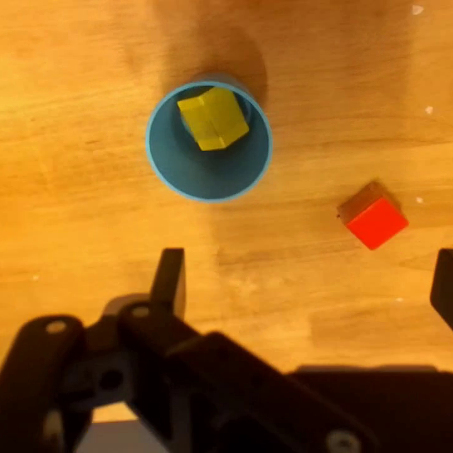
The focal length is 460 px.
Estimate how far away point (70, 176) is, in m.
0.393
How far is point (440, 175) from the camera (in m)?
0.380
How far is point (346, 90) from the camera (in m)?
0.350
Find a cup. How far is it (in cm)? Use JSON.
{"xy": [207, 182], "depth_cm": 31.9}
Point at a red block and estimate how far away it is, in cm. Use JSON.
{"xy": [373, 218], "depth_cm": 36.8}
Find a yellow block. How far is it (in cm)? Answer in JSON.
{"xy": [213, 120], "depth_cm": 30.9}
